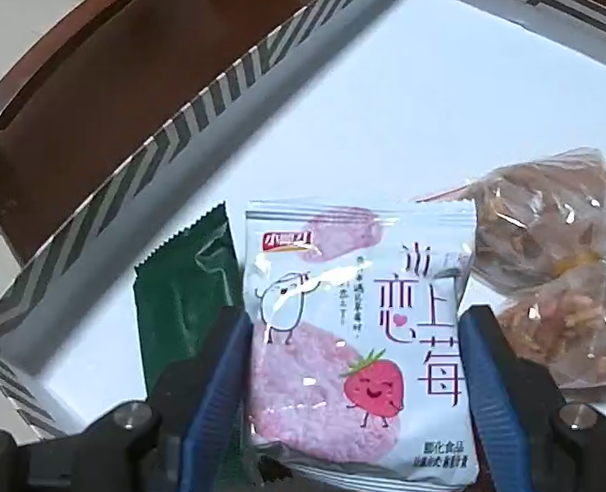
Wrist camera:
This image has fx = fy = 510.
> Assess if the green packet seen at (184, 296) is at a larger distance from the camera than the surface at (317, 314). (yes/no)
yes
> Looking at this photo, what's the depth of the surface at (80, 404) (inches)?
6.9 in.
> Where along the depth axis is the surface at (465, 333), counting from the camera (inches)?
I'd estimate 4.3 in.
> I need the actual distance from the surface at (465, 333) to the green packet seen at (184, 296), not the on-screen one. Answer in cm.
Approximately 9.4 cm.
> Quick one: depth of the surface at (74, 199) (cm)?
It's 23.0 cm away.
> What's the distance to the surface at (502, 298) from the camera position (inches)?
7.3 in or so.
